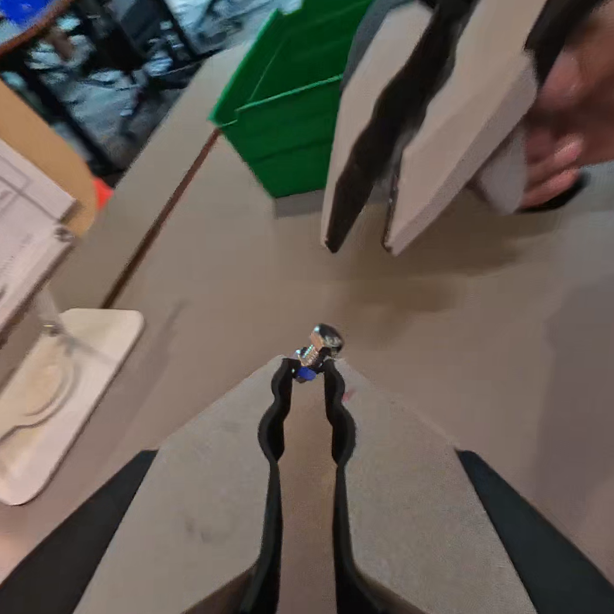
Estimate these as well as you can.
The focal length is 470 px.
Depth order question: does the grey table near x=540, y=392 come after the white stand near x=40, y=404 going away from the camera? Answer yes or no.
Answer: no
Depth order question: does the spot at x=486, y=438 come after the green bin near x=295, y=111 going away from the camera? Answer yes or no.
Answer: no
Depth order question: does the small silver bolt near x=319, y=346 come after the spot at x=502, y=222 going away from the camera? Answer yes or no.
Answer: no
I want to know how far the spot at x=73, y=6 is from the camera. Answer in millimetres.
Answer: Approximately 2708 millimetres.
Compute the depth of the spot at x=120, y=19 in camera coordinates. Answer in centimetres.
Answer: I'd estimate 287.6 centimetres.
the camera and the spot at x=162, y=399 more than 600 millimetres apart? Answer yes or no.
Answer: no
